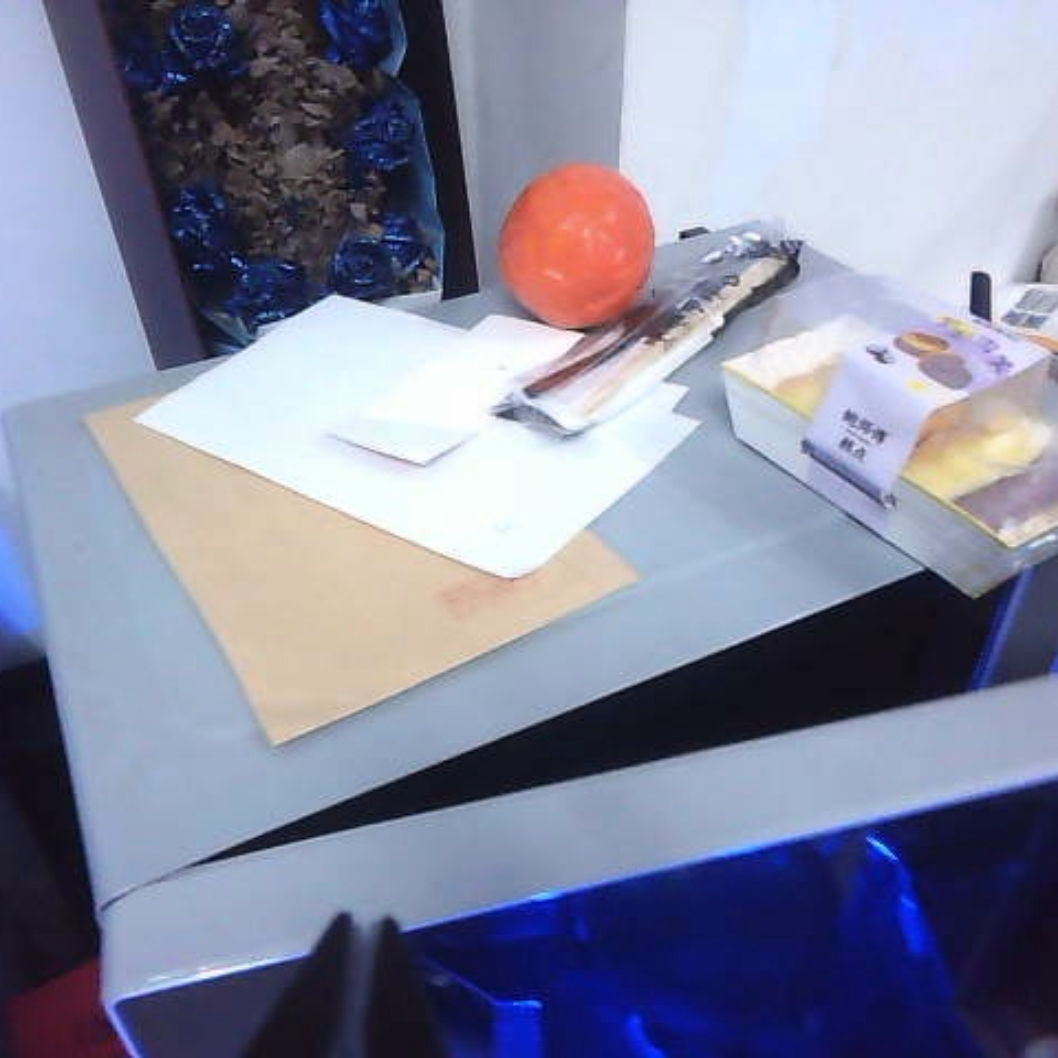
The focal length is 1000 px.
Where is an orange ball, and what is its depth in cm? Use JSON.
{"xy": [578, 232], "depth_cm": 46.7}
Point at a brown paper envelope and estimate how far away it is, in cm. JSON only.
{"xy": [333, 616], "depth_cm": 35.5}
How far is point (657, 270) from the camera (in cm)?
53.7
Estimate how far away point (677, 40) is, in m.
0.669
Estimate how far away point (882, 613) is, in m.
0.374
